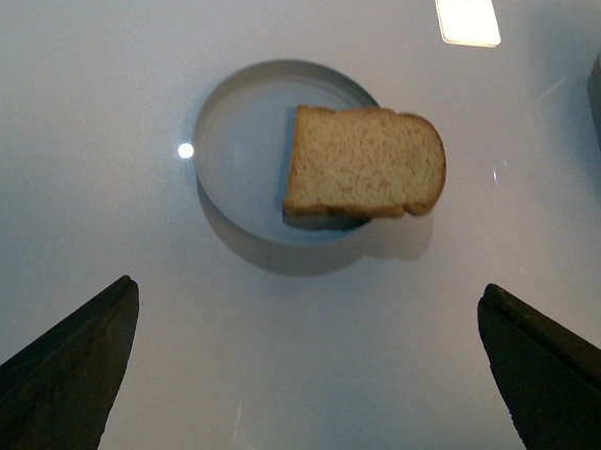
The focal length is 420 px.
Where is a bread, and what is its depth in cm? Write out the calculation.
Position in the image: (364, 163)
Endpoints: (289, 166), (445, 171)
Size in pixels = √((445 − 289)² + (171 − 166)²) = 156 px
Physical size ≈ 13.9 cm
Depth = focal length × physical size ÷ size in pixels = 420 × 13.9 ÷ 156 = 37.4 cm
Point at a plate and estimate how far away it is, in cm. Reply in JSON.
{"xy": [239, 143], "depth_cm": 40.1}
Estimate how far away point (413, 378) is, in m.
0.350
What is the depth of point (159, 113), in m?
0.413
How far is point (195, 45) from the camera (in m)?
0.450
